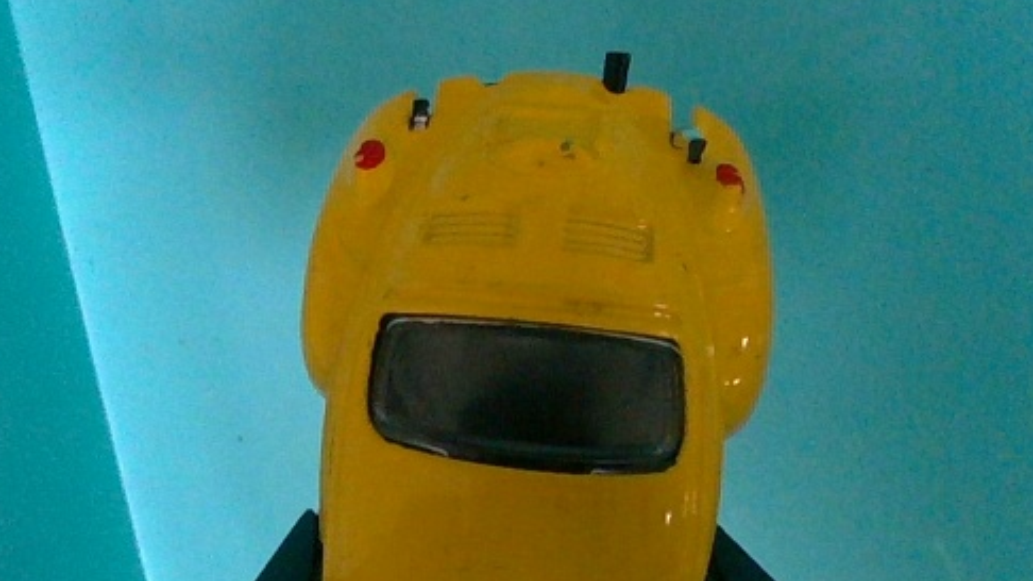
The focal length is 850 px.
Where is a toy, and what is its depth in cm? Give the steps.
Position in the image: (534, 320)
Edges: (324, 446), (721, 446)
Apparent size = 721 - 324 = 397 px
Actual size ≈ 3.5 cm
Distance from the camera = focal length * actual size / apparent size = 850 * 3.5 / 397 = 7.5 cm
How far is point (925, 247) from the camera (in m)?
0.17
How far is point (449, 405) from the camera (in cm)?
7.2
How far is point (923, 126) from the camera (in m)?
0.16
